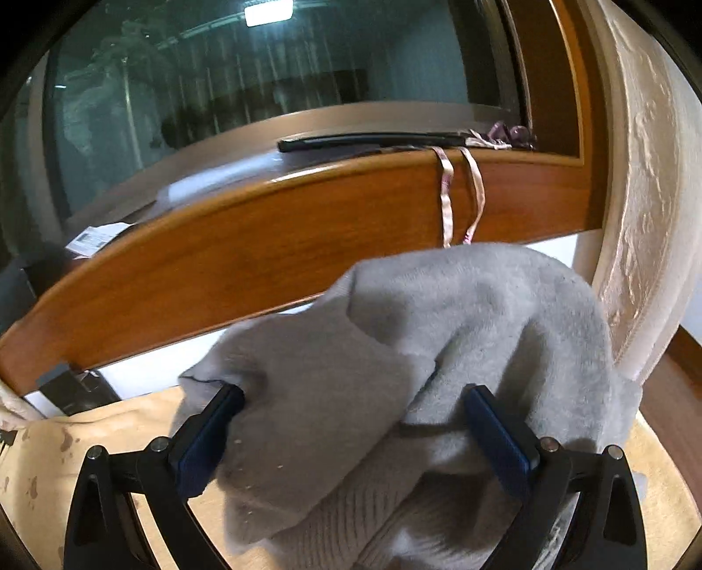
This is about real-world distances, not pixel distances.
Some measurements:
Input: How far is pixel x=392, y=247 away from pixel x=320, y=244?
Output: 6.5 cm
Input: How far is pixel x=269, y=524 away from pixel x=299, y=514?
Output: 1.5 cm
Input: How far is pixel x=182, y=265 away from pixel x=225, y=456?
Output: 16.9 cm
